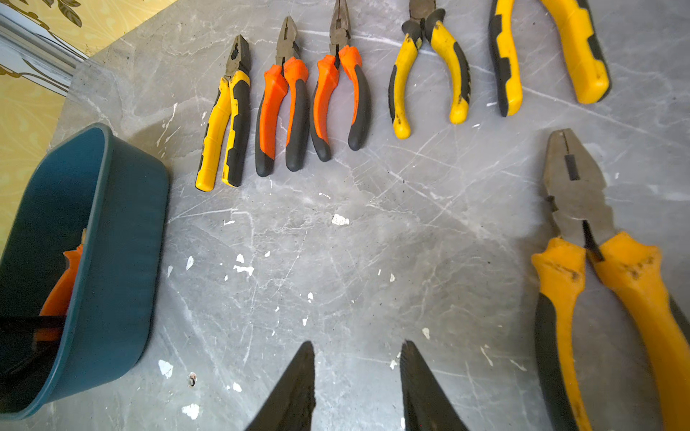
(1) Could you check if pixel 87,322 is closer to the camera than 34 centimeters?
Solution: Yes
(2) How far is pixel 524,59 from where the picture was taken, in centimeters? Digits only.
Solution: 16.9
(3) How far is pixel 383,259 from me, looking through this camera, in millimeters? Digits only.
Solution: 171
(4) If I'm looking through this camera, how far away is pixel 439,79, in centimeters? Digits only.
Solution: 19.0
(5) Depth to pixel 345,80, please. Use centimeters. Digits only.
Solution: 22.6
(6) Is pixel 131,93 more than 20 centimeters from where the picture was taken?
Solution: Yes
